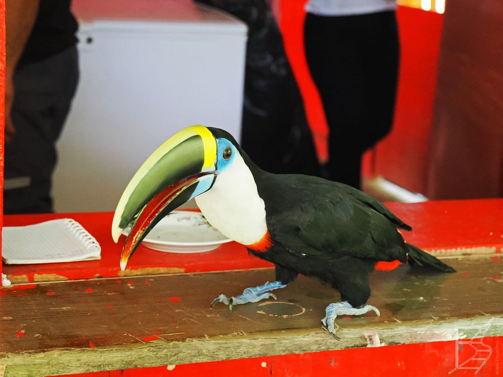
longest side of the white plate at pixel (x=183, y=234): 15 cm
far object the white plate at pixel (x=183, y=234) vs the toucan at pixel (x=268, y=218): The white plate
